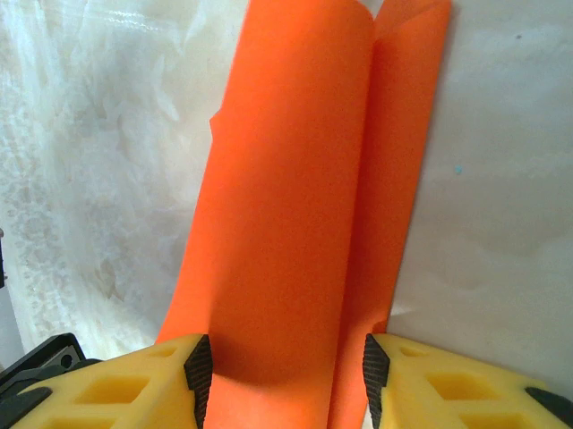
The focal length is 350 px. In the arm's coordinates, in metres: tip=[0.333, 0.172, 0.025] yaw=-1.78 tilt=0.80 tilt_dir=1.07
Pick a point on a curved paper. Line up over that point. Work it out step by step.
Curved paper: at (295, 197)
Spot straight below the gripper: (289, 351)
Error right in the image ≈ 0.002 m
Error up in the image ≈ 0.041 m
Image right, in the arm's axes = (cos(yaw), sin(yaw)) = (cos(-1.78), sin(-1.78)) = (-0.208, -0.978)
Image up, in the arm's axes = (-sin(yaw), cos(yaw)) = (0.978, -0.208)
Move = error right × image right + error up × image up = 0.002 × (-0.208, -0.978) + 0.041 × (0.978, -0.208) = (0.040, -0.010) m
New position = tip + move = (0.333, 0.172) + (0.040, -0.010) = (0.373, 0.162) m
Distance to move = √(0.040² + (-0.010)²) = 0.041 m
Already lined up (within 0.02 m)? 0.041 ≥ 0.02, so no
